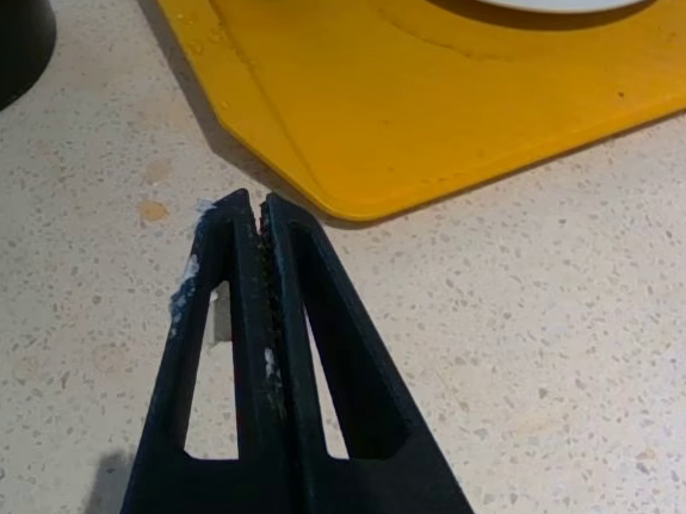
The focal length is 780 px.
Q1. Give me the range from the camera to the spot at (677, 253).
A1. The estimated depth of the spot at (677, 253) from the camera is 0.407 m.

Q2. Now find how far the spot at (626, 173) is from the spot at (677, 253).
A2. As the crow flies, the spot at (677, 253) to the spot at (626, 173) is 0.048 m.

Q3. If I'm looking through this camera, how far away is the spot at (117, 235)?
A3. The estimated depth of the spot at (117, 235) from the camera is 0.365 m.

